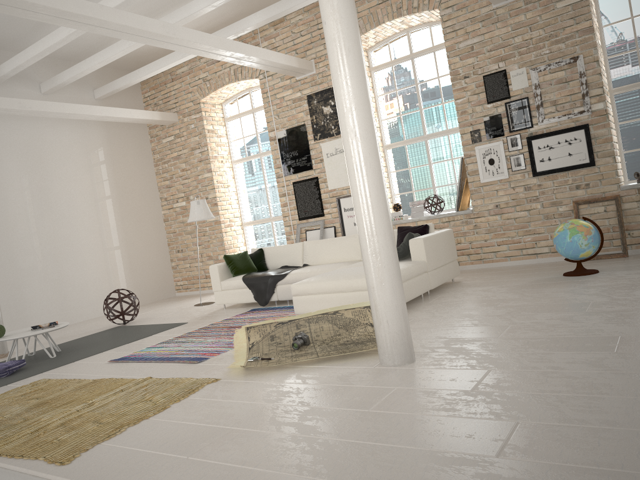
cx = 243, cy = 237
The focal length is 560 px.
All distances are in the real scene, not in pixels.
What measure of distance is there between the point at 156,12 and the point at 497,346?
291 inches

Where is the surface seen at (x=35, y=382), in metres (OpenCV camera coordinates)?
(-1.95, 1.36, 5.21)

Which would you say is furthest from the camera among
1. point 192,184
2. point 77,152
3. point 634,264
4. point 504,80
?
point 192,184

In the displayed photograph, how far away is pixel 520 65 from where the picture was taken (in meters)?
7.33

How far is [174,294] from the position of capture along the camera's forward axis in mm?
11709

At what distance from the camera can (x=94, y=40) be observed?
9614 mm

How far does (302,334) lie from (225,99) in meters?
7.31

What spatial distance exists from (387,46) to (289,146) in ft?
7.44

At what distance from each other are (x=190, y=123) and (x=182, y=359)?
22.2ft

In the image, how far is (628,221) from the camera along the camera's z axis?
680 cm

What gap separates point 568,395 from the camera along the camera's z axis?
273cm

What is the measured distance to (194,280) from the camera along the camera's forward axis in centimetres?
1138

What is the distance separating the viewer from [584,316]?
4.21 metres

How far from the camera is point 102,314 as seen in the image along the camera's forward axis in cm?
1026

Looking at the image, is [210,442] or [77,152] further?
[77,152]

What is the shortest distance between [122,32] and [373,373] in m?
4.64

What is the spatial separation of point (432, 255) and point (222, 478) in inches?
182

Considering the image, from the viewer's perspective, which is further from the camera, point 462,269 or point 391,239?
point 462,269

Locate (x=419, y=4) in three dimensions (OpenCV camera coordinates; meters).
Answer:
(2.54, -3.36, 8.03)

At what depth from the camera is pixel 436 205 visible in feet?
27.0

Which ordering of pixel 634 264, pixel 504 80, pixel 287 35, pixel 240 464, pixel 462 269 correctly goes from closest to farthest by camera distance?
pixel 240 464 → pixel 634 264 → pixel 504 80 → pixel 462 269 → pixel 287 35

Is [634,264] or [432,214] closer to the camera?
[634,264]

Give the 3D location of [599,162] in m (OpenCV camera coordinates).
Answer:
(4.42, -0.92, 6.92)
